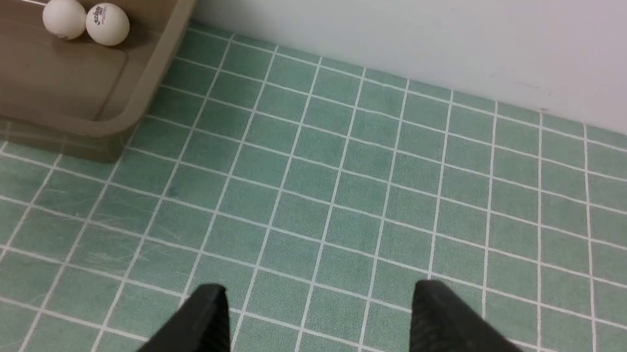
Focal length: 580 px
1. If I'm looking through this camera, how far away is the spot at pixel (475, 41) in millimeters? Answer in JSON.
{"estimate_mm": 583}
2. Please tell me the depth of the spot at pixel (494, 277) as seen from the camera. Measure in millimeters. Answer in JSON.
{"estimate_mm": 520}
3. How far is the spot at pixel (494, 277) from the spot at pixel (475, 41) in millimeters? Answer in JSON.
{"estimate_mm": 232}
